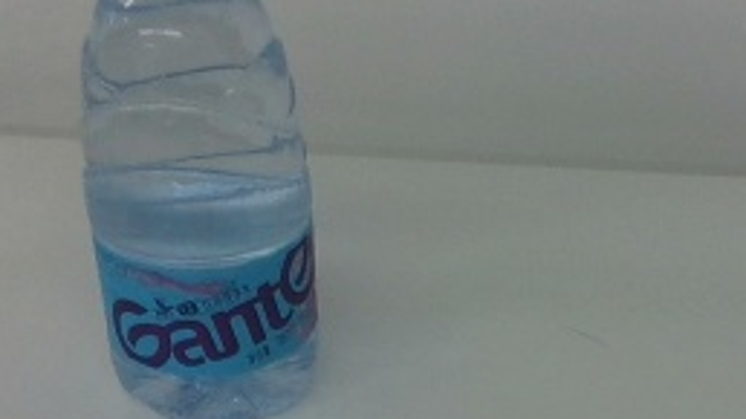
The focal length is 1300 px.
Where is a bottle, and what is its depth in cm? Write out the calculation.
Location: (198, 177)
Endpoints: (85, 153), (295, 126)
Apparent span = sqrt((295 - 85)**2 + (153 - 126)**2) = 212 px
Actual span ~ 6.0 cm
Depth = focal length * actual span / apparent span = 1300 * 6.0 / 212 = 36.8 cm
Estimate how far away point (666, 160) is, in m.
0.653
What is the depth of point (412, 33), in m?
0.618
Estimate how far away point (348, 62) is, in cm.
62.5
